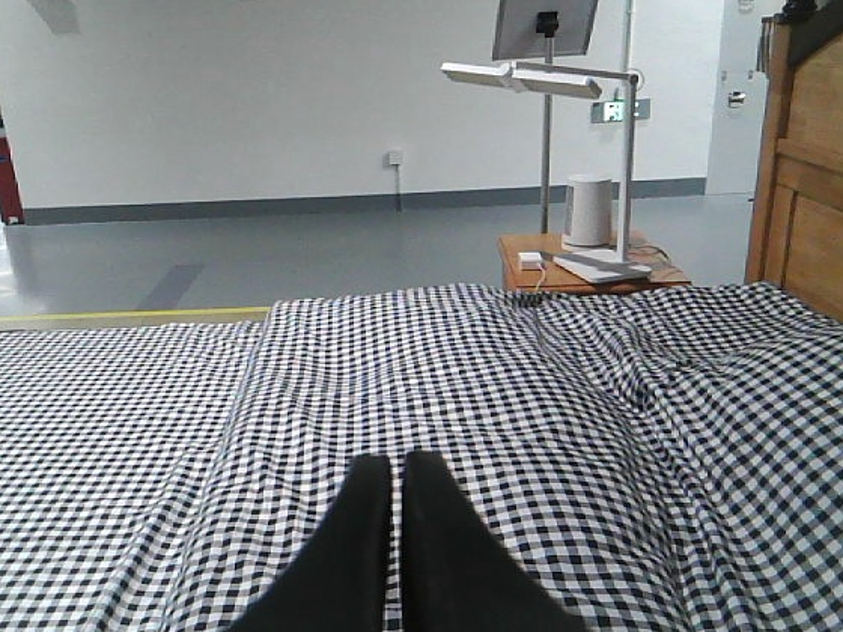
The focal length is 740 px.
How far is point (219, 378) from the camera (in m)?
1.290
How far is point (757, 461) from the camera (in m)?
0.816
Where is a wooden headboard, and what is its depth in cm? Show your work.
Pixel: (813, 217)
Opposite edges: (811, 18), (811, 304)
Size in pixels = 304 - 18 = 286 px
Physical size: about 51.5 cm
Depth = focal length * physical size / size in pixels = 740 * 51.5 / 286 = 133.3 cm
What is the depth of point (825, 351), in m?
0.903
